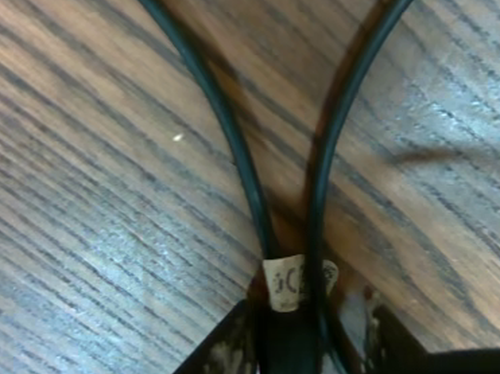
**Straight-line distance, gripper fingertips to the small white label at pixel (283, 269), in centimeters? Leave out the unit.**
1.7

